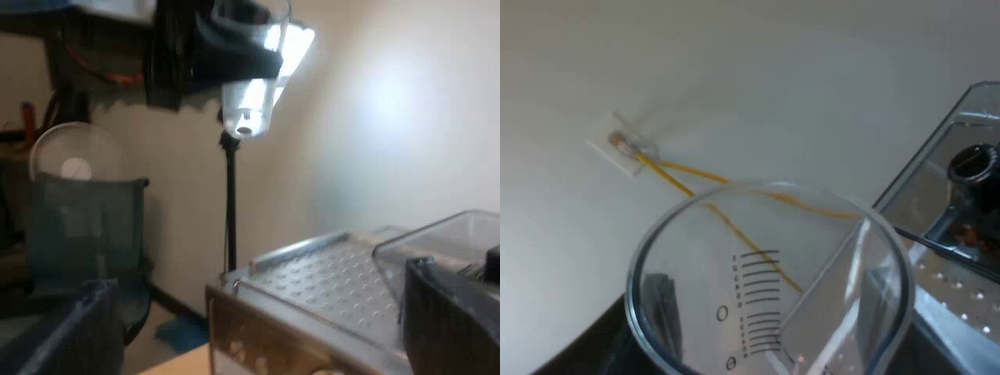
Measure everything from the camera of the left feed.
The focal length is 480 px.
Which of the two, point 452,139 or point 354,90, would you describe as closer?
point 452,139

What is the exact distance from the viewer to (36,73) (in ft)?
10.216

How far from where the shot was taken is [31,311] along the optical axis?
1499 millimetres

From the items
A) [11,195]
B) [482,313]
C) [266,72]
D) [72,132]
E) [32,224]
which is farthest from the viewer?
[11,195]

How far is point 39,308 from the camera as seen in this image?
1.516 m

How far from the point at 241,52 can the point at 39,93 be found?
319.7 centimetres

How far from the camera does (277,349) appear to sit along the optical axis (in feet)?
1.232

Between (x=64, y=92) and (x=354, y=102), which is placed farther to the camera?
(x=64, y=92)

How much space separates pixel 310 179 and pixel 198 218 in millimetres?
715

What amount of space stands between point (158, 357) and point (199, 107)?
1088mm

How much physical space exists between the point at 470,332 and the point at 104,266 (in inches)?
68.71

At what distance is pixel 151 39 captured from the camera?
312 millimetres

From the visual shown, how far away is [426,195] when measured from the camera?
1264 millimetres

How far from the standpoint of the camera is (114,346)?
0.337 feet

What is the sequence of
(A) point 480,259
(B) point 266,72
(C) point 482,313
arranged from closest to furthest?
1. (C) point 482,313
2. (B) point 266,72
3. (A) point 480,259

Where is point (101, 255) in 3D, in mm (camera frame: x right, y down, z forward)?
(-554, 213, 1714)

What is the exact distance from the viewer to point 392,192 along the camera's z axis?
4.386ft

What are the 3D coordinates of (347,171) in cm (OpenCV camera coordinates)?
(27.2, -7.5, 143.9)

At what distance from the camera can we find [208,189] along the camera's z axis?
6.604 ft

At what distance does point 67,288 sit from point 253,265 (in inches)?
54.35

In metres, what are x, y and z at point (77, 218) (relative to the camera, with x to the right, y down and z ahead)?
(-0.631, 0.081, 1.684)

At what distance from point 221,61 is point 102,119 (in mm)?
2533

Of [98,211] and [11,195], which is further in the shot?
[11,195]
